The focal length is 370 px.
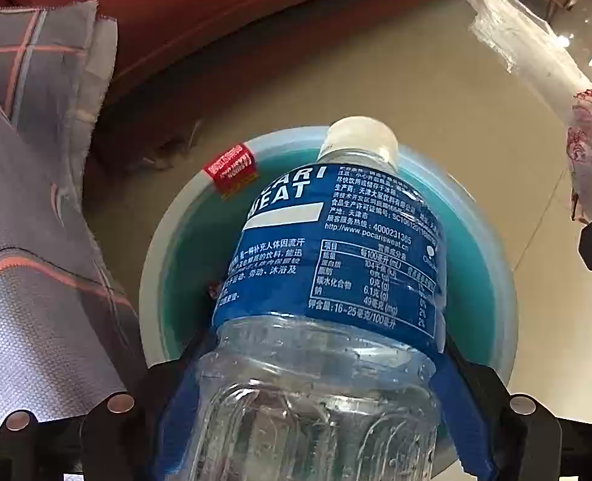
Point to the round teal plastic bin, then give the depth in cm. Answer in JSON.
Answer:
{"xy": [487, 280], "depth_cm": 23.1}

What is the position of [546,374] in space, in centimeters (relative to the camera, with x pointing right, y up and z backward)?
(52.7, -28.9, -62.7)

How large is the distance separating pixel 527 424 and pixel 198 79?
555mm

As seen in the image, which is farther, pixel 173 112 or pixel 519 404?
pixel 173 112

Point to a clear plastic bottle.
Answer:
[312,390]

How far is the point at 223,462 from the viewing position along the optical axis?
0.245 feet

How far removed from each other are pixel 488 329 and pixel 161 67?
1.456 feet

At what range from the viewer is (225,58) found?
50.0 centimetres

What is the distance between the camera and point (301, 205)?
0.307 ft

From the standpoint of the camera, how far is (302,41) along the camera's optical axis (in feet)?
2.002

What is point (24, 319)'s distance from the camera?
0.126 meters

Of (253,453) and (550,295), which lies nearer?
(253,453)

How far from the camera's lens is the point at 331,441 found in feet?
0.257

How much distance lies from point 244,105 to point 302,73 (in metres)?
0.175

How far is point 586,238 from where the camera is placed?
0.097 metres

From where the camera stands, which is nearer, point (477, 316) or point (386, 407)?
point (386, 407)

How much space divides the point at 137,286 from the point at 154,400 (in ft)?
1.917

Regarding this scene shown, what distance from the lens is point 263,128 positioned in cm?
75.2

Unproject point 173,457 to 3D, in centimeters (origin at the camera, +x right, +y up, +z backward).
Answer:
(-2.8, -4.8, -7.0)

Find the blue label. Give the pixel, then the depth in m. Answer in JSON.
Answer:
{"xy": [330, 305], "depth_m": 0.077}
